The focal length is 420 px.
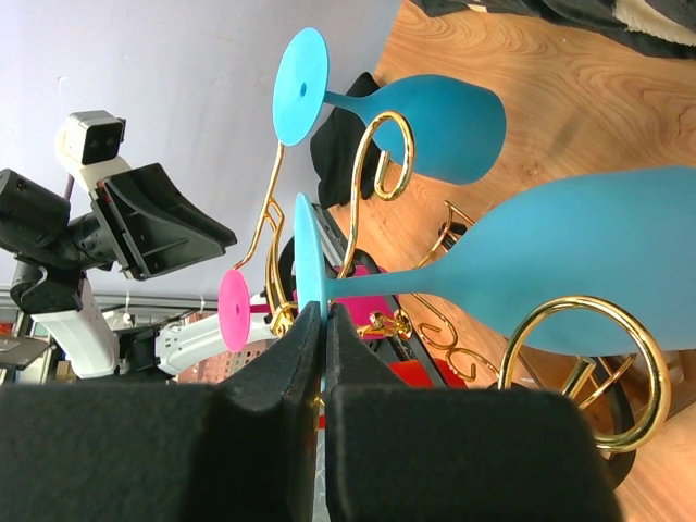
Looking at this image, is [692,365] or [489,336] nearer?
[692,365]

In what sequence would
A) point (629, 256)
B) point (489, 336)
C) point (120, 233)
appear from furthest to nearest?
point (489, 336)
point (120, 233)
point (629, 256)

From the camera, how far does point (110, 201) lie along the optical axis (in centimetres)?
38.0

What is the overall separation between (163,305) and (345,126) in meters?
0.573

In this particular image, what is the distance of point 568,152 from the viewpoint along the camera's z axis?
415 millimetres

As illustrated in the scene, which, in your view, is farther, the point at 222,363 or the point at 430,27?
the point at 222,363

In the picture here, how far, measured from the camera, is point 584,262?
6.00 inches

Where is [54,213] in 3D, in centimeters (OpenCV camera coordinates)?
(-28.6, -4.4, 41.3)

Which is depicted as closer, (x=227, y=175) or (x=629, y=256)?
(x=629, y=256)

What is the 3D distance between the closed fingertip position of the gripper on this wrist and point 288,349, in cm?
5.1

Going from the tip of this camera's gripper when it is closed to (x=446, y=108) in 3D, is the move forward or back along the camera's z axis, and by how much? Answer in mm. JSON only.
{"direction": "forward", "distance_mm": 168}

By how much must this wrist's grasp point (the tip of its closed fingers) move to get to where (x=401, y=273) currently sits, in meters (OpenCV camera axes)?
(0.029, -0.014, 0.015)

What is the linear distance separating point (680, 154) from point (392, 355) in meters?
0.400

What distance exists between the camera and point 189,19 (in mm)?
662

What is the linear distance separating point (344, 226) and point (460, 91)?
491 mm

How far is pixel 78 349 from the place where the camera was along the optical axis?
22.02 inches

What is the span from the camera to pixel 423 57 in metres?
0.633

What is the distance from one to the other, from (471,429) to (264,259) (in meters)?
0.983

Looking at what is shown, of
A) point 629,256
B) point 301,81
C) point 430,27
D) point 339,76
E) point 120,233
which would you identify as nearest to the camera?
point 629,256

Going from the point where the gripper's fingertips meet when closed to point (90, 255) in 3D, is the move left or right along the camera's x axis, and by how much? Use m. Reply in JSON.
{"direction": "left", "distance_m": 0.255}

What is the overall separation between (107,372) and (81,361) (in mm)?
42

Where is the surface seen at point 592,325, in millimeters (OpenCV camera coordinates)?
(93, 25, 158)

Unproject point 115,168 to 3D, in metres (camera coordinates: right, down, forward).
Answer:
(-0.222, -0.087, 0.407)

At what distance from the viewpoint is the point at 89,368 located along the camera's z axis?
1.942 feet

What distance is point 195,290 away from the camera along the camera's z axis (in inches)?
38.52

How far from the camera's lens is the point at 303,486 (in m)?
0.070

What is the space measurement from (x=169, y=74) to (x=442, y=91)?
55.9 cm
